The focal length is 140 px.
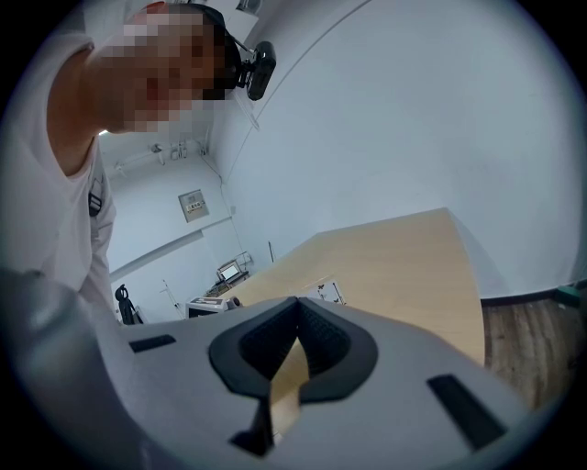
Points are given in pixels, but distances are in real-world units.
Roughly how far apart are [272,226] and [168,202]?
1.949 meters

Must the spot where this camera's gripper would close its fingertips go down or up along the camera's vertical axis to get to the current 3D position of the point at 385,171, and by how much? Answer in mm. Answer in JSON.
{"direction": "up", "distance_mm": 404}

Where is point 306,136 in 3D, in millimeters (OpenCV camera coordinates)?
(83, -714, 893)

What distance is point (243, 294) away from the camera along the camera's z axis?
639mm

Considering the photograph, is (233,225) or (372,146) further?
(233,225)

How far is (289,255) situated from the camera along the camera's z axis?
0.937 m

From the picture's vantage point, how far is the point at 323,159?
0.892 meters

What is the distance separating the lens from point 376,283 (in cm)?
36.0

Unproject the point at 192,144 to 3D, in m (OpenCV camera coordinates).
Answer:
(-1.829, -1.578, 1.865)

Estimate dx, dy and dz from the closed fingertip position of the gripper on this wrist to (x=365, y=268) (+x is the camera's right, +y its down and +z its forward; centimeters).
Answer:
(25.3, 7.0, 34.3)

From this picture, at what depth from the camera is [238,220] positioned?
2394mm

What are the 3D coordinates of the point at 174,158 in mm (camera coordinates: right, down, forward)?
(-2198, -1372, 1860)

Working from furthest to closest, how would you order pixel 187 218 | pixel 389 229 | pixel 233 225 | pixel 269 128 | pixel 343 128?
pixel 233 225 → pixel 187 218 → pixel 269 128 → pixel 343 128 → pixel 389 229

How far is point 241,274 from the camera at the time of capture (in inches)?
85.97

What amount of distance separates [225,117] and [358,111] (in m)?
1.841

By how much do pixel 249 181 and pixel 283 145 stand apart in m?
0.760

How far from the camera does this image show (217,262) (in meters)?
2.321

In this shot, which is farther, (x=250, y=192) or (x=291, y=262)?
(x=250, y=192)

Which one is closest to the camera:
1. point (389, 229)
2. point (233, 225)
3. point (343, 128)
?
point (389, 229)

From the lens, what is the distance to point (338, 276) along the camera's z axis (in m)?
0.474

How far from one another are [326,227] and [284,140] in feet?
2.661

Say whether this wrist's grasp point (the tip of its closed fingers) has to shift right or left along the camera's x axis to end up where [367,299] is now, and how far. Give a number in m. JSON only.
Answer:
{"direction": "right", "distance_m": 0.196}

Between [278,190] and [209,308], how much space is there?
1.285 meters

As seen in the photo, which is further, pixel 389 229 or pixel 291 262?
pixel 291 262

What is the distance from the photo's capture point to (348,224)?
97.2 centimetres

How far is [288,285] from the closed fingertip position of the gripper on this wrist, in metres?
0.486

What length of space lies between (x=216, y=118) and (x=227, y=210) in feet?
5.168
